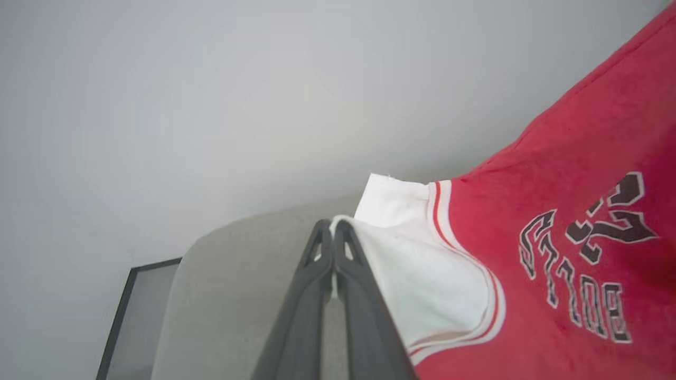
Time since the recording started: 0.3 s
Tell me how far into the scene the surface at x=377, y=92 sits, measured from the camera. Answer in mm.
449
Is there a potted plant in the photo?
No, there isn't.
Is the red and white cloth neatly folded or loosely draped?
The cloth is loosely draped.
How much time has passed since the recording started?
0.3 s
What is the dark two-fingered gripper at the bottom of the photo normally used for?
It is used for grasping and holding objects.
From the plain pale wall at x=212, y=105, how far is the surface at x=358, y=148, in mm?
281
Which has the larger depth value, the surface at x=355, y=179 or the plain pale wall at x=212, y=105?
surface at x=355, y=179
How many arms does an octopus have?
Eight arms
